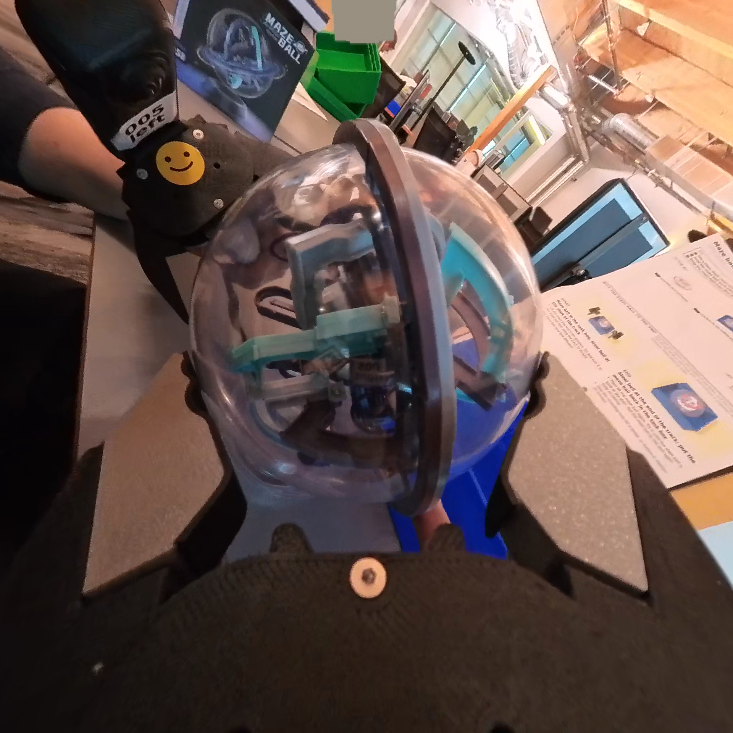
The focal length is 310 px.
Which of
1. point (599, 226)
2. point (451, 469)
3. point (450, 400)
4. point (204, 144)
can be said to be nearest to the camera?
point (450, 400)

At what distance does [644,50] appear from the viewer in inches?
168.58

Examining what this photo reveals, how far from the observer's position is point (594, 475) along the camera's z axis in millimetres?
72

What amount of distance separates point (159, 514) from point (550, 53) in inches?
278.14

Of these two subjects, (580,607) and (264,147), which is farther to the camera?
(264,147)

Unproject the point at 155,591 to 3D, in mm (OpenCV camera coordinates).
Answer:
(-35, 38, 51)

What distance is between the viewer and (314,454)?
101mm

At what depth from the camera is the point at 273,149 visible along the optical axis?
19.5cm

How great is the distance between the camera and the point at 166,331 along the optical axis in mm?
242

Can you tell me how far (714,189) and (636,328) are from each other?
5.667 m

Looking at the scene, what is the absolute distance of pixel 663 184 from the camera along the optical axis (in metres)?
4.968

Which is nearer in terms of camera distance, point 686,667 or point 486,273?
point 686,667

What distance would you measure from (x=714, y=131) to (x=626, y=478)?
6.255 m

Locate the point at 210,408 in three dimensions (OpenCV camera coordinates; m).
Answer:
(-0.058, 0.016, 0.114)

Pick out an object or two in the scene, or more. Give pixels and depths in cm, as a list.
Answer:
- instruction sheet [654,357]: 40.8 cm
- maze ball [357,317]: 8.7 cm

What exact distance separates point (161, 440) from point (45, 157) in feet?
1.015

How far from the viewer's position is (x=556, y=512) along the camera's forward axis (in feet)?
0.209

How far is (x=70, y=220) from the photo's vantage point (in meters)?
1.059
